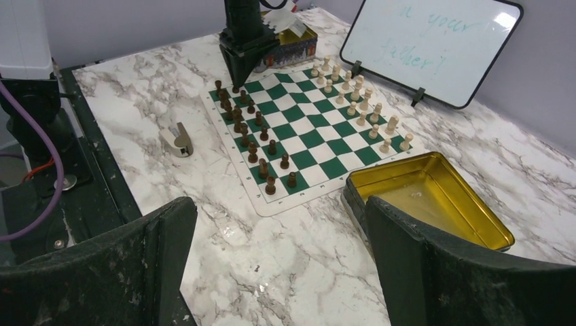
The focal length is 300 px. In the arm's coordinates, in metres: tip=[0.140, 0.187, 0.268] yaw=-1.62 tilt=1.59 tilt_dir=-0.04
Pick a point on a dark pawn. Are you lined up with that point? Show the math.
Dark pawn: pixel (270, 188)
Where the gripper would land if it went straight down: (267, 325)
Error right in the image ≈ -0.005 m
Error up in the image ≈ 0.190 m
Image right, in the arm's axes = (cos(yaw), sin(yaw)) = (cos(-1.62), sin(-1.62)) = (-0.049, -0.999)
Image up, in the arm's axes = (-sin(yaw), cos(yaw)) = (0.999, -0.049)
Move = error right × image right + error up × image up = -0.005 × (-0.049, -0.999) + 0.190 × (0.999, -0.049) = (0.190, -0.004) m
New position = tip + move = (0.140, 0.187) + (0.190, -0.004) = (0.330, 0.183) m
Length of the move = √(0.190² + (-0.004)²) = 0.190 m
Lined up (within 0.02 m)? 0.190 ≥ 0.02, so no
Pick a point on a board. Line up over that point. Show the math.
Board: pixel (331, 149)
Where the gripper would land if it went straight down: (267, 325)
Error right in the image ≈ 0.099 m
Error up in the image ≈ 0.285 m
Image right, in the arm's axes = (cos(yaw), sin(yaw)) = (cos(-1.62), sin(-1.62)) = (-0.049, -0.999)
Image up, in the arm's axes = (-sin(yaw), cos(yaw)) = (0.999, -0.049)
Move = error right × image right + error up × image up = 0.099 × (-0.049, -0.999) + 0.285 × (0.999, -0.049) = (0.280, -0.113) m
New position = tip + move = (0.140, 0.187) + (0.280, -0.113) = (0.420, 0.074) m
Length of the move = √(0.280² + (-0.113)²) = 0.302 m
Lined up before the move (within 0.02 m)? 0.302 ≥ 0.02, so no
